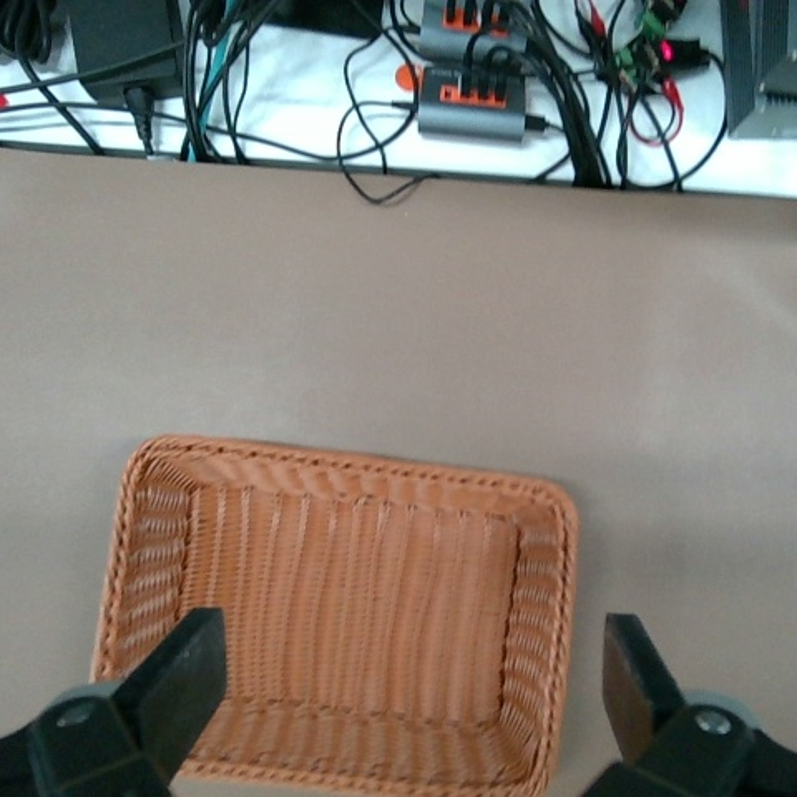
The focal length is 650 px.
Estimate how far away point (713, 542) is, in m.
0.558
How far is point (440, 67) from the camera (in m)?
0.564
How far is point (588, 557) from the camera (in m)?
0.551
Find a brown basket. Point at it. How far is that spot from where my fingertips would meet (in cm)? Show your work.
Where the fingertips would meet: pixel (416, 649), depth ≈ 16.4 cm
Brown basket: pixel (394, 596), depth ≈ 53.4 cm
Forward = object depth - fingertip depth = 53.4 - 16.4 = 37.0 cm
Right of the fingertips ≈ -4.2 cm
Down from the fingertips ≈ 9.6 cm
Total distance = sqrt(forward^2 + right^2 + down^2) = sqrt(37.0^2 + (-4.2)^2 + 9.6^2) = 38.5 cm
